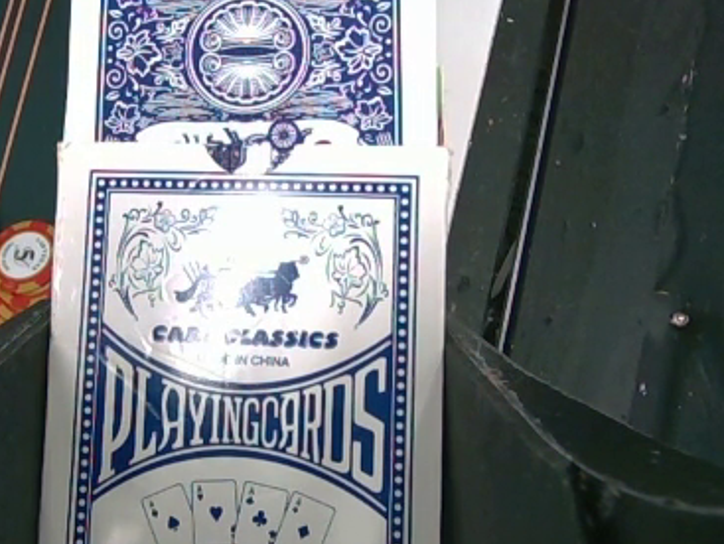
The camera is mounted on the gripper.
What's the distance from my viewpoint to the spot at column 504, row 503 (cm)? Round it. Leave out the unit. 9
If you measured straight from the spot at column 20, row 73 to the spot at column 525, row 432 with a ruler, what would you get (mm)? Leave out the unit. 364
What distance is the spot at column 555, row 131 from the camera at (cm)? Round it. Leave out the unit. 40
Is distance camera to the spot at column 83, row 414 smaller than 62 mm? No
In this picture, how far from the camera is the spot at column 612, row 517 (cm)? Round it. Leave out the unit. 7
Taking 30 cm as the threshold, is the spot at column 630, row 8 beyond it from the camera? Yes
